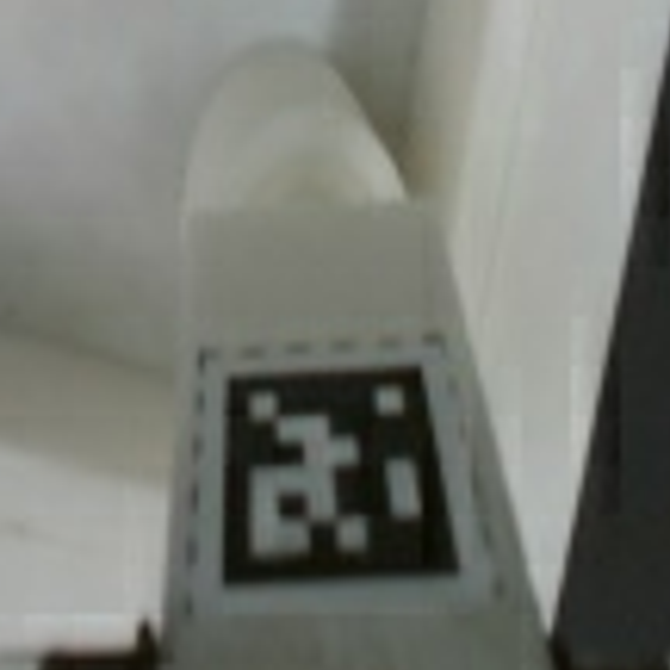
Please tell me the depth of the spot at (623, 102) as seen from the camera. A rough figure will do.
In this image, the depth of the spot at (623, 102) is roughly 6 in.
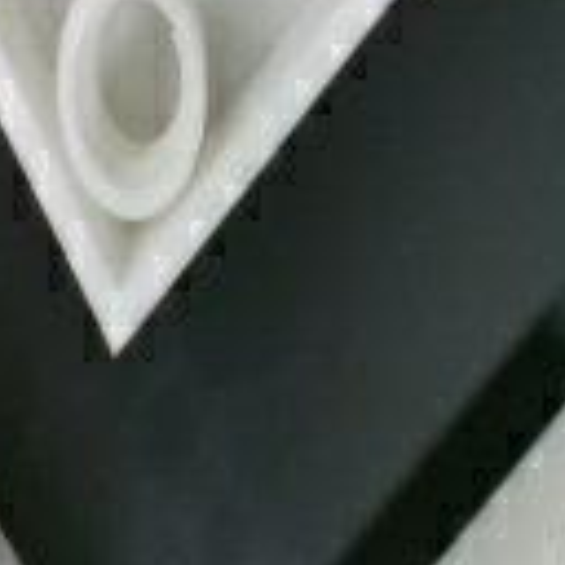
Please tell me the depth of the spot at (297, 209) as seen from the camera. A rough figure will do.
In this image, the depth of the spot at (297, 209) is roughly 7 in.
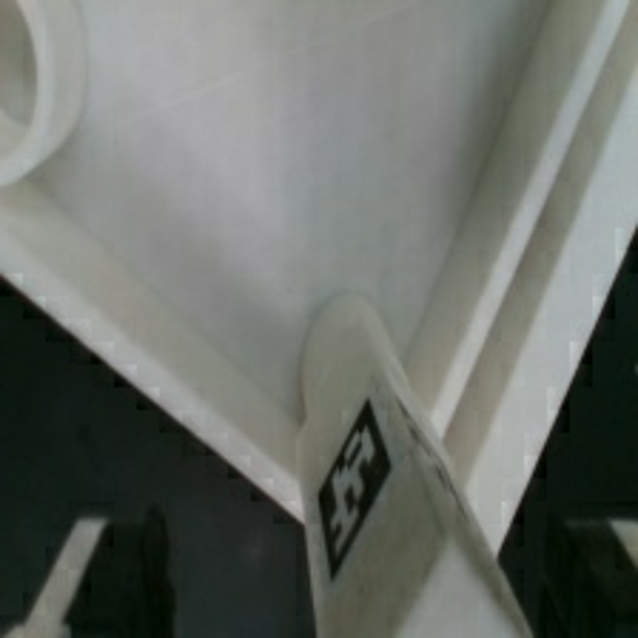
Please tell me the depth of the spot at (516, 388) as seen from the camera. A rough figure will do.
In this image, the depth of the spot at (516, 388) is roughly 6 in.
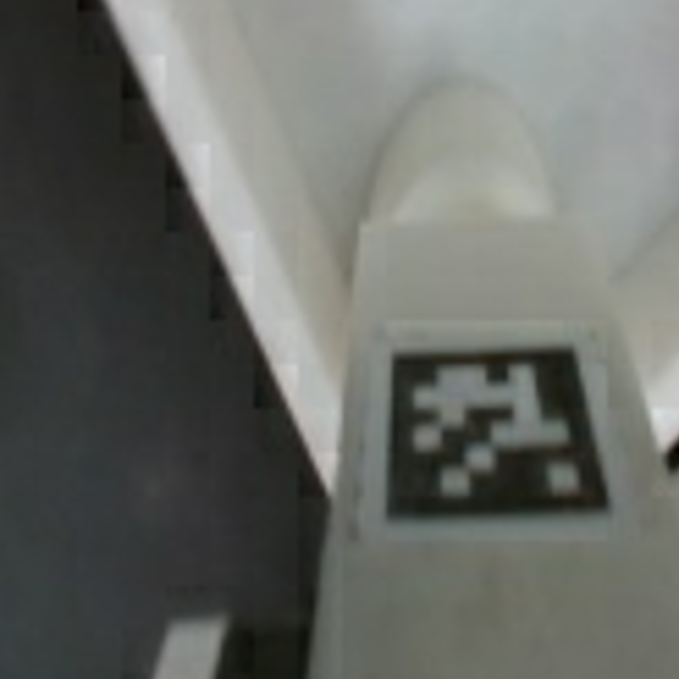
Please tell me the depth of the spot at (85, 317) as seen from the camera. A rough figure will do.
In this image, the depth of the spot at (85, 317) is roughly 6 in.
